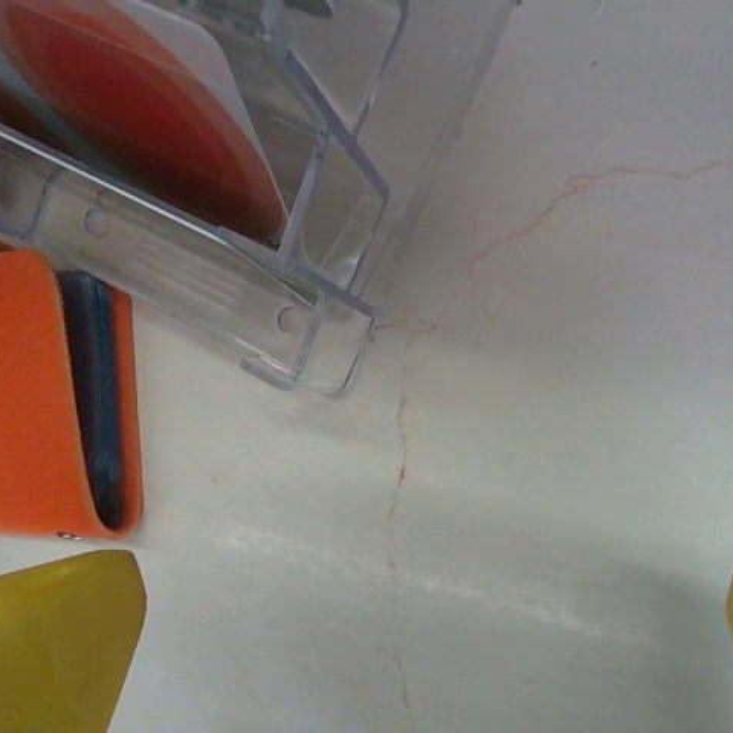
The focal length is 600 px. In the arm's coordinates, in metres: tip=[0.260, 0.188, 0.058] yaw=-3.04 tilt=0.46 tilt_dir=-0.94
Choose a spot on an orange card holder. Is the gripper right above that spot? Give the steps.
Orange card holder: at (14, 472)
Spot straight below the gripper: (482, 499)
Error right in the picture ≈ -0.119 m
Error up in the picture ≈ 0.001 m
Picture right, in the arm's axes = (cos(yaw), sin(yaw)) = (cos(-3.04), sin(-3.04)) = (-0.995, -0.101)
Picture up, in the arm's axes = (-sin(yaw), cos(yaw)) = (0.101, -0.995)
Move = error right × picture right + error up × picture up = -0.119 × (-0.995, -0.101) + 0.001 × (0.101, -0.995) = (0.119, 0.011) m
New position = tip + move = (0.260, 0.188) + (0.119, 0.011) = (0.379, 0.199) m
Distance to move = √(0.119² + 0.011²) = 0.120 m
Lined up (within 0.02 m)? 0.120 ≥ 0.02, so no
